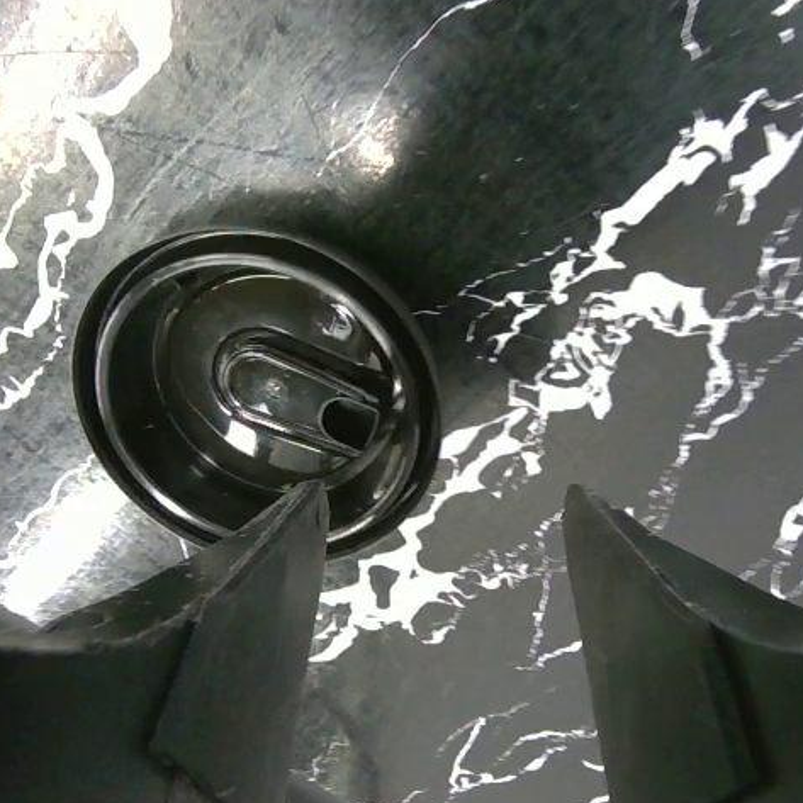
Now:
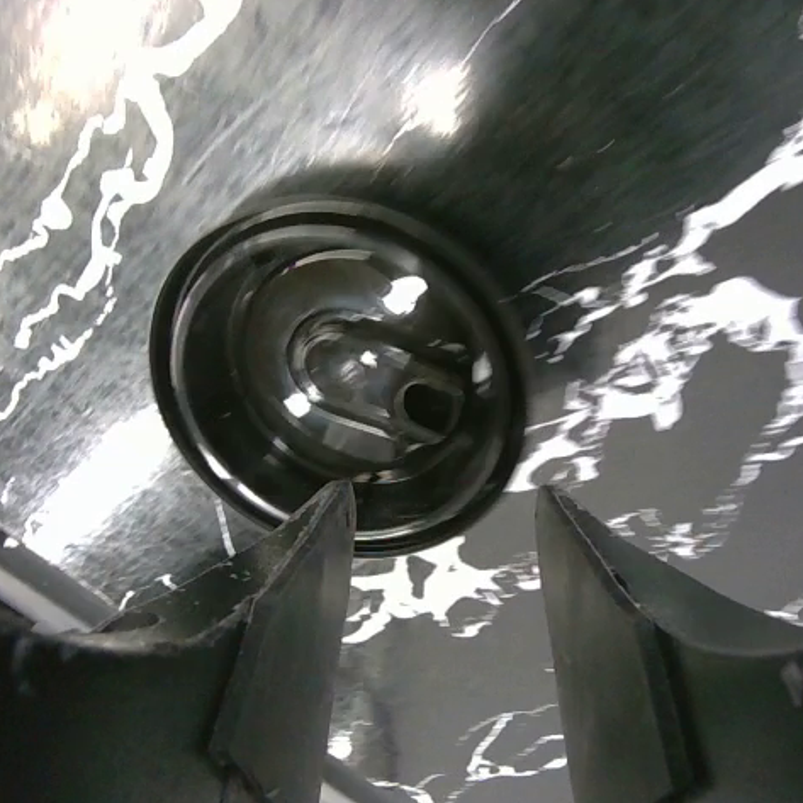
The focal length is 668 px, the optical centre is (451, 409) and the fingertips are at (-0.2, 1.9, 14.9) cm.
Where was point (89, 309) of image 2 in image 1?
[38, 347]
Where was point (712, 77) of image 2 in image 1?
[607, 90]
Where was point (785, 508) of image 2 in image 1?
[717, 485]
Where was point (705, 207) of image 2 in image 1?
[612, 209]
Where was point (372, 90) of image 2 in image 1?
[300, 122]
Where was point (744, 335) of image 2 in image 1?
[662, 323]
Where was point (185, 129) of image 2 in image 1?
[125, 167]
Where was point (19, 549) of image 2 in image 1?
out of view
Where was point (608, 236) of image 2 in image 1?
[528, 242]
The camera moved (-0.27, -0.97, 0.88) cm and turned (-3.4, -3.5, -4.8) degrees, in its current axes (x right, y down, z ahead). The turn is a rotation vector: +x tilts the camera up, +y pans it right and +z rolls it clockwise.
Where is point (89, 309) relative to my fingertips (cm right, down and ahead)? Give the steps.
Match in image 1: (38, 347)
Lens distortion: small
Without the rotation = (38, 347) rotated by (3.4, 3.5, 4.8) degrees = (97, 278)
Parallax in y = 278 - 309 = -31 px
Pixels from centre = 278 - 409 = -131 px
Depth = (focal length × move down - pixels from centre × move ahead) / parallax = (668 × (-0.97) - (-131) × 0.88) / (-31) = (-647.96 - (-115.28)) / (-31) = -532.68 / (-31) = 17.2 cm
Right of the camera = (x - centre x) × depth / focal length = (89 - 451) × 17.2 / 668 = -9.3 cm
Down from the camera = (y - centre y) × depth / focal length = (309 - 409) × 17.2 / 668 = -2.6 cm
From the fingertips = (right, down, depth) - fingertips = (-9.3, -2.6, 17.2) - (-0.2, 1.9, 14.9) = (-9.1, -4.5, 2.3) cm
Would closing now pinch that exact spot? no
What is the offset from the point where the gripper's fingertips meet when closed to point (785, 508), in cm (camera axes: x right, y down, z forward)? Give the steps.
Match in image 1: (717, 485)
Lens distortion: small
Without the rotation = (717, 485) rotated by (3.4, 3.5, 4.8) degrees = (758, 471)
Parallax in y = 471 - 508 = -37 px
Pixels from centre = 471 - 409 = 62 px
Depth = (focal length × move down - pixels from centre × move ahead) / parallax = (668 × (-0.97) - 62 × 0.88) / (-37) = (-647.96 - 54.56) / (-37) = -702.52 / (-37) = 19.0 cm
Right of the camera = (x - centre x) × depth / focal length = (785 - 451) × 19.0 / 668 = 9.5 cm
Down from the camera = (y - centre y) × depth / focal length = (508 - 409) × 19.0 / 668 = 2.8 cm
From the fingertips = (right, down, depth) - fingertips = (9.5, 2.8, 19.0) - (-0.2, 1.9, 14.9) = (9.7, 0.9, 4.1) cm
Would closing now pinch that exact spot? no
